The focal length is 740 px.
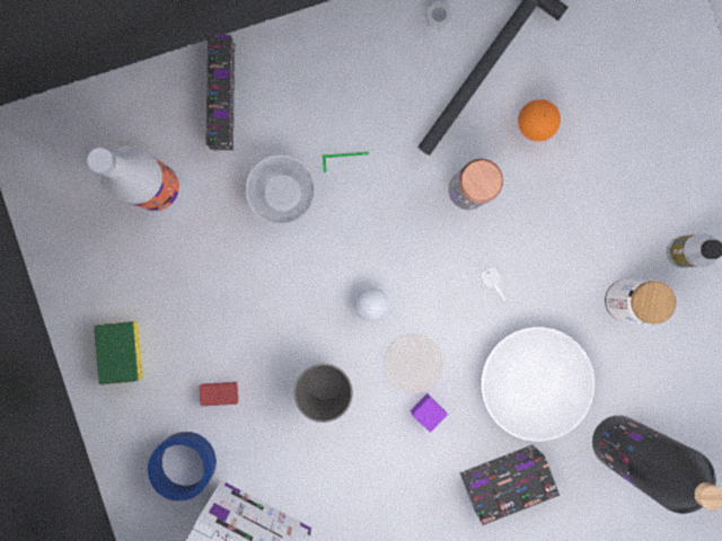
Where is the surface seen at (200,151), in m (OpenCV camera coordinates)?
(-0.262, -0.194, 1.202)

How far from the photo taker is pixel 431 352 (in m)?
1.20

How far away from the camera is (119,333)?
3.815 ft

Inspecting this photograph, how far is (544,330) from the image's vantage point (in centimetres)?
116.2

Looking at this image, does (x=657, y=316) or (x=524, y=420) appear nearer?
(x=657, y=316)

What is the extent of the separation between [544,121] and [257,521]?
753mm

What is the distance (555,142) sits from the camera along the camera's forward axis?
3.985 ft

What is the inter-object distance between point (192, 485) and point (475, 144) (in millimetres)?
719

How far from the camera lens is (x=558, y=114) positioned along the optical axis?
3.819 feet

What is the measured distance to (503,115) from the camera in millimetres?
1213

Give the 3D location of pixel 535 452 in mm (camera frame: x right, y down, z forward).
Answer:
(274, 287, 1162)

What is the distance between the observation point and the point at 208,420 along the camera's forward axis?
1197 mm

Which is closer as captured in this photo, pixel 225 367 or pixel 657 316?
pixel 657 316

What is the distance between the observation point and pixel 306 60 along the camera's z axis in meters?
1.21

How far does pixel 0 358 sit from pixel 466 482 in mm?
701

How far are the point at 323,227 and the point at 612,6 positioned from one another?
1.971 ft

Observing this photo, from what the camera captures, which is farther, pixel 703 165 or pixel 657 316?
pixel 703 165

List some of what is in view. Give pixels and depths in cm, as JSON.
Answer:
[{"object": "bottle", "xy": [657, 464], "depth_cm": 97.6}, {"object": "block", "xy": [219, 393], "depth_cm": 117.5}, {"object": "box", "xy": [220, 92], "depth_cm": 115.7}]
